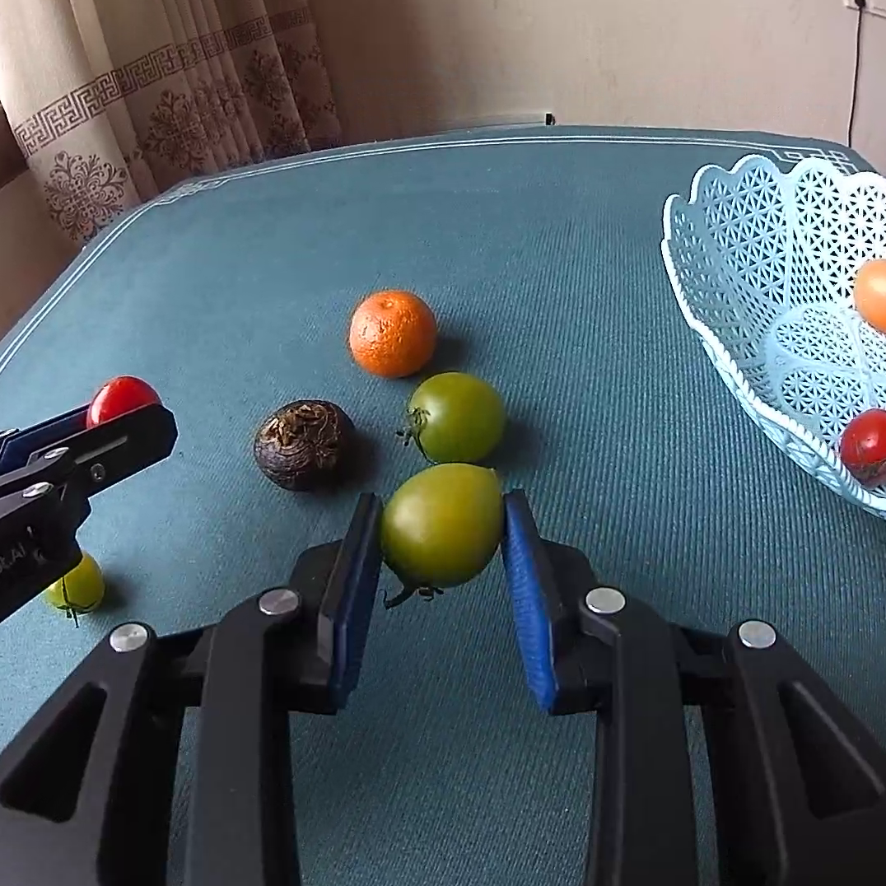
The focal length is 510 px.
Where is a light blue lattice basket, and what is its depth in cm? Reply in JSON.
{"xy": [725, 295], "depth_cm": 20.0}
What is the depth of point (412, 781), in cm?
11.5
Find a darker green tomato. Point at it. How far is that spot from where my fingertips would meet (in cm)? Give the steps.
Where the fingertips would meet: pixel (445, 517), depth ~ 12.9 cm
Darker green tomato: pixel (455, 416), depth ~ 17.6 cm
Forward = object depth - fingertip depth = 17.6 - 12.9 = 4.7 cm
Right of the fingertips ~ 0.4 cm
Down from the fingertips ~ -2.3 cm
Distance = sqrt(forward**2 + right**2 + down**2) = sqrt(4.7**2 + 0.4**2 + (-2.3)**2) = 5.2 cm
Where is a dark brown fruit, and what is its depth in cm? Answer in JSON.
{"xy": [303, 443], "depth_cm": 18.7}
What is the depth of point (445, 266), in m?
0.29
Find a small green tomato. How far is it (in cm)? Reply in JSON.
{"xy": [76, 585], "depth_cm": 15.7}
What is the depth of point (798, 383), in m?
0.18
